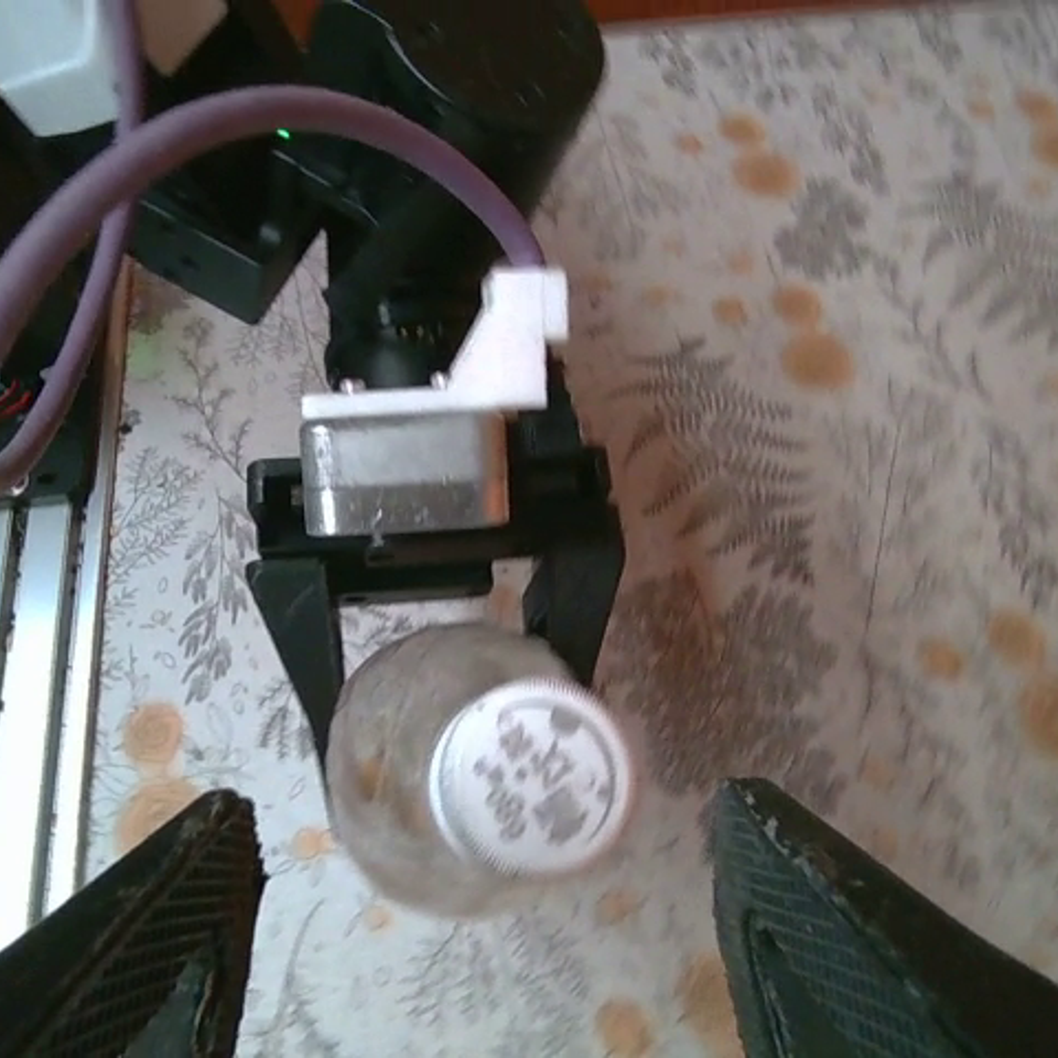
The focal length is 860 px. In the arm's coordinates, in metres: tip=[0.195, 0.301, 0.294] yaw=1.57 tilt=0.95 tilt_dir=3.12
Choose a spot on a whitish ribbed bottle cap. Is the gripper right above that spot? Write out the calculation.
Whitish ribbed bottle cap: pixel (532, 787)
Going straight down, the gripper lands at: (482, 861)
Error right in the picture ≈ 0.008 m
Error up in the picture ≈ 0.010 m
Picture right, in the arm's axes = (cos(yaw), sin(yaw)) = (cos(1.57), sin(1.57)) = (0.001, 1.000)
Picture up, in the arm's axes = (-sin(yaw), cos(yaw)) = (-1.000, 0.001)
Move = error right × picture right + error up × picture up = 0.008 × (0.001, 1.000) + 0.010 × (-1.000, 0.001) = (-0.010, 0.008) m
Target = tip + move = (0.195, 0.301) + (-0.010, 0.008) = (0.185, 0.309) m
Length of the move = √((-0.010)² + 0.008²) = 0.013 m
Lined up (within 0.02 m)? 0.013 < 0.02, so yes
